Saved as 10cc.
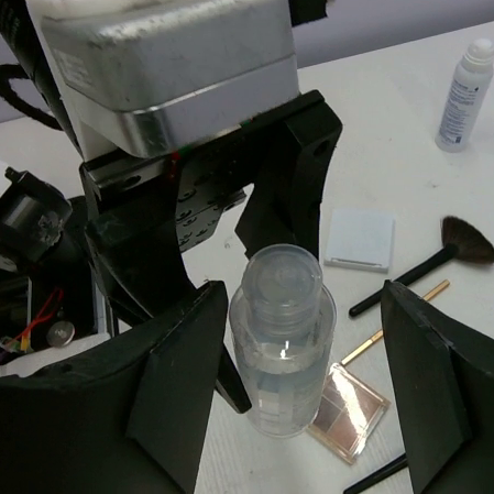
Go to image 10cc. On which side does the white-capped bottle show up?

right

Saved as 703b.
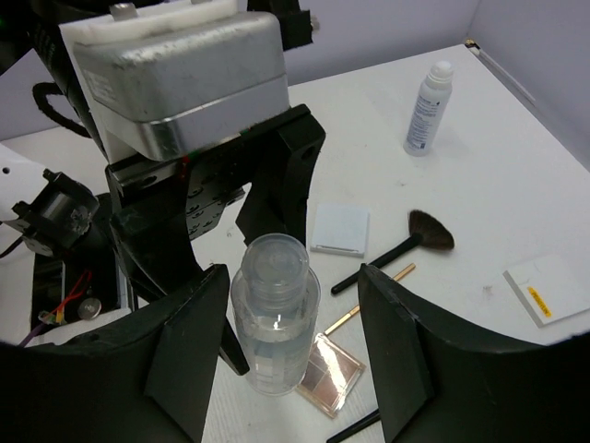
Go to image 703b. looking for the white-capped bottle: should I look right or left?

right

